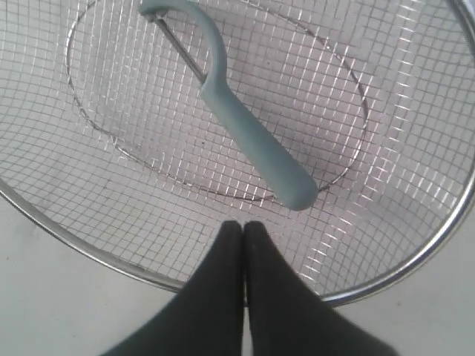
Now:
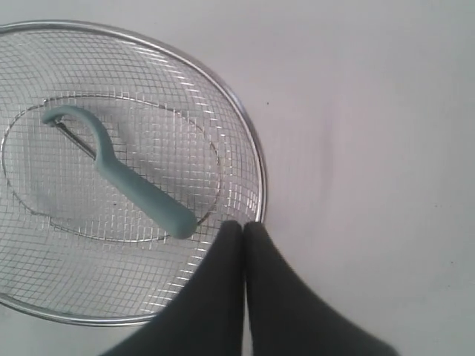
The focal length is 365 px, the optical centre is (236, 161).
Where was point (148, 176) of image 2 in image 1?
[263, 120]
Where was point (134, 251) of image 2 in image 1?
[220, 206]
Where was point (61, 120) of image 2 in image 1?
[164, 16]
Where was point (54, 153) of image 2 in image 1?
[141, 59]
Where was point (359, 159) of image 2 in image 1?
out of view
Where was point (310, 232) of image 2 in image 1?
[460, 242]
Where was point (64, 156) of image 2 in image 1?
[153, 65]
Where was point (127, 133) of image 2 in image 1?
[248, 57]
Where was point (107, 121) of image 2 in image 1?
[226, 33]
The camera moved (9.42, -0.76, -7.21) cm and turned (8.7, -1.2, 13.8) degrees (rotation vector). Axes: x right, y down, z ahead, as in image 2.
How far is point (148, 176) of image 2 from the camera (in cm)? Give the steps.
Same point in image 1: (263, 120)
Lens distortion: small
With the camera's turn undone = (263, 120) rotated by (-8.7, 1.2, -13.8) degrees = (267, 169)
Shift in x = 267 - 148 = 119 px
Pixels from centre = 267 - 236 = 31 px
Depth = (focal length * move right - pixels from centre * move ahead) / shift = (365 * 9.42 - 31 * (-7.21)) / 119 = (3438.3 - (-223.51)) / 119 = 3661.81 / 119 = 30.8 cm
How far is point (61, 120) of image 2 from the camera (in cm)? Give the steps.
Same point in image 1: (164, 16)
Lens distortion: small
With the camera's turn undone = (164, 16) rotated by (-8.7, 1.2, -13.8) degrees = (150, 96)
Shift in x = 150 - 61 = 89 px
Pixels from centre = 150 - 236 = -86 px
Depth = (focal length * move right - pixels from centre * move ahead) / shift = (365 * 9.42 - (-86) * (-7.21)) / 89 = (3438.3 - 620.06) / 89 = 2818.24 / 89 = 31.7 cm
